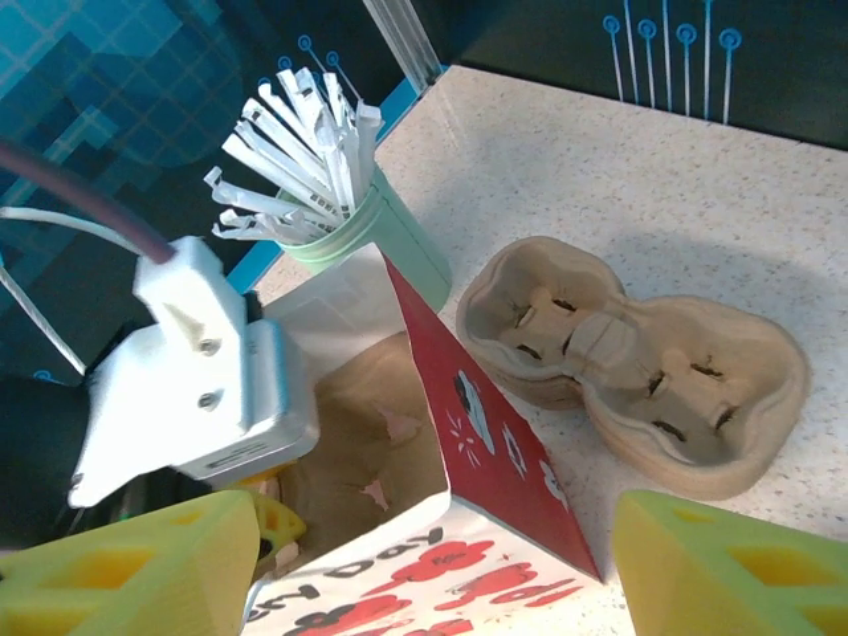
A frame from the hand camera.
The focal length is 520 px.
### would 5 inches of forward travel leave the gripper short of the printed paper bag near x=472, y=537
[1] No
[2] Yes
1

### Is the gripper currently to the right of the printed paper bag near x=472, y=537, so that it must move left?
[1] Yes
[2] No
2

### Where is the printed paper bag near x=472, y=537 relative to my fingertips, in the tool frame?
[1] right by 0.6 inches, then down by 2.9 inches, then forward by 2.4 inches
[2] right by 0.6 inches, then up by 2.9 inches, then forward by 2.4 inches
1

